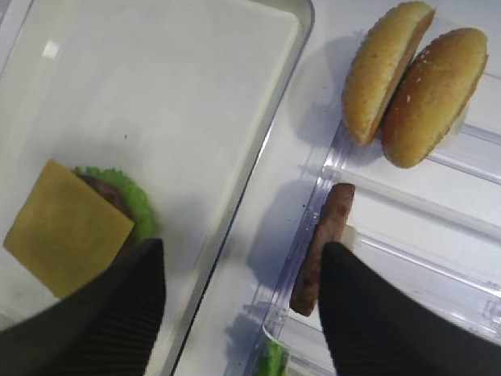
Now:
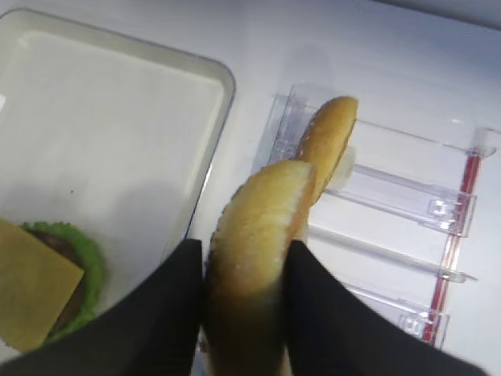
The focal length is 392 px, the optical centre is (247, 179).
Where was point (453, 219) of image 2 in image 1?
out of view
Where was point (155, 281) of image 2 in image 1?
on the gripper
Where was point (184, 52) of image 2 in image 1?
out of view
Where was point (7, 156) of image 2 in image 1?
[60, 97]
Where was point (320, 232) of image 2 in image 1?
[401, 200]
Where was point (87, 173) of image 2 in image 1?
[141, 119]
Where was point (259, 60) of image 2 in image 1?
out of view
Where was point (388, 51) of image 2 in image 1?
out of view
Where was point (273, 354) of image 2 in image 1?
moved
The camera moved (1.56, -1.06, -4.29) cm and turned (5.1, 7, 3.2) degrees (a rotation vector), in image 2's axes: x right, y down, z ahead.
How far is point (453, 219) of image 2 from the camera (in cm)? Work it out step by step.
Same point in image 1: out of view, so can't triangulate
Depth ~ 35.0 cm
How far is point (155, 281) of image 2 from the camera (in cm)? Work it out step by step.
Same point in image 1: it moves with the camera, so can't triangulate
Depth ~ 9.0 cm
